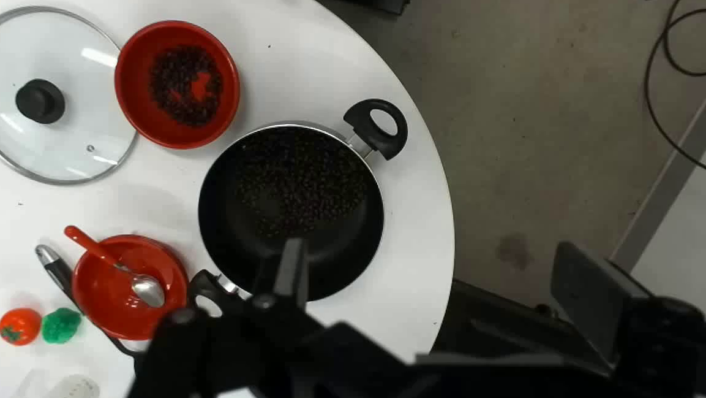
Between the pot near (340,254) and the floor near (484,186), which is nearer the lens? the pot
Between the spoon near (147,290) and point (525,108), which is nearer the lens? the spoon near (147,290)
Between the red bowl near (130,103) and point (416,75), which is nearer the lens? the red bowl near (130,103)
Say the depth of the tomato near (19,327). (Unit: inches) 26in
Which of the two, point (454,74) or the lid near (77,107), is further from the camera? point (454,74)
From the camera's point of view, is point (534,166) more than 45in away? yes
